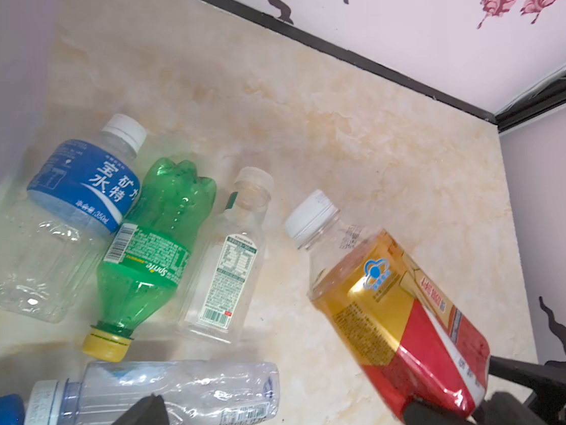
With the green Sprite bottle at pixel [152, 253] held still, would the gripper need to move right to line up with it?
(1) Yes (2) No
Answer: 2
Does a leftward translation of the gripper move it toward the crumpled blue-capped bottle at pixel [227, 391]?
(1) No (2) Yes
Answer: 2
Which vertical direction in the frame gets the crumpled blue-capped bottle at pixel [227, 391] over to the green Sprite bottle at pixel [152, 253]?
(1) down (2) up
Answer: 2
